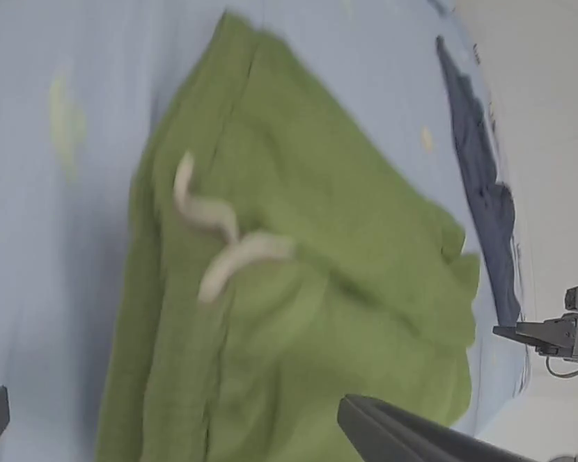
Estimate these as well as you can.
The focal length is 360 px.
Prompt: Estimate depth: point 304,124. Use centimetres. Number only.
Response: 24.6

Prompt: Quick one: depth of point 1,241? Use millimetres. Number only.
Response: 117

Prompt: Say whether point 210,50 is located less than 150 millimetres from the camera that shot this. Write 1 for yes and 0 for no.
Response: 0

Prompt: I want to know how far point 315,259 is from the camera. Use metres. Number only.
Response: 0.211

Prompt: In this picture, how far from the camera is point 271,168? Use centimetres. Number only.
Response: 20.5

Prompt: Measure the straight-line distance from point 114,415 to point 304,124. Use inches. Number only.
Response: 8.2

